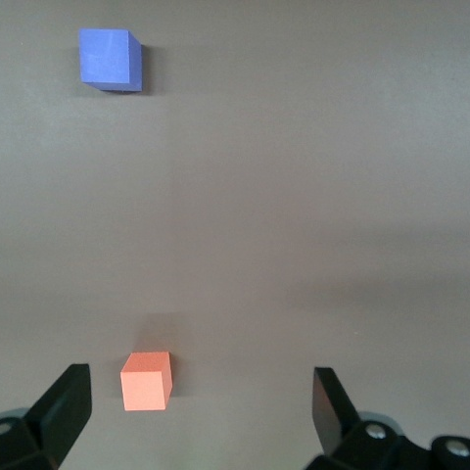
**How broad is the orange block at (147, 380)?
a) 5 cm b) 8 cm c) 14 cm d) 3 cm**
b

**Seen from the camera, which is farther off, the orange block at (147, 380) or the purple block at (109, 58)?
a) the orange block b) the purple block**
a

